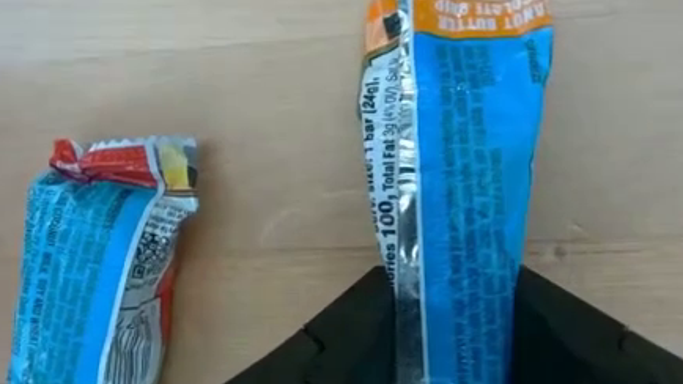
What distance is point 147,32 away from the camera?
12.0 centimetres

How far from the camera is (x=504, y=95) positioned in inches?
3.45

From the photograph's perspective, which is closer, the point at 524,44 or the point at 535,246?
the point at 524,44

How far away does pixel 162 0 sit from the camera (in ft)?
0.39

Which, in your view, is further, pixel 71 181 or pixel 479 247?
pixel 71 181

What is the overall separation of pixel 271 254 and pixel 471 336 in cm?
5.3

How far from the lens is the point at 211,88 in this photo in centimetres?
11.9

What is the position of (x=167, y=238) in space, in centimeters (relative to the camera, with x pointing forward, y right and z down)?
(11.1, -3.6, 1.0)

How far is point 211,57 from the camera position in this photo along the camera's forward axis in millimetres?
119

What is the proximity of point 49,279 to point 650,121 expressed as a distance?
0.427 feet

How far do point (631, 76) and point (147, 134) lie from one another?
0.362ft

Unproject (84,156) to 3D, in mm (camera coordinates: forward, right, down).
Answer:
(111, -54, -7)

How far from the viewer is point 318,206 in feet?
0.39

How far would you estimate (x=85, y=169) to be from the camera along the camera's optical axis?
4.31 inches

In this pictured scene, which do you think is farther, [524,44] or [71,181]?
[71,181]

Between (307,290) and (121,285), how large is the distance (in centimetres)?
3.9

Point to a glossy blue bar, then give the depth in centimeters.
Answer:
(458,208), 8.5 centimeters

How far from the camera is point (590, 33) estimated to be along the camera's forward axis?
0.11m
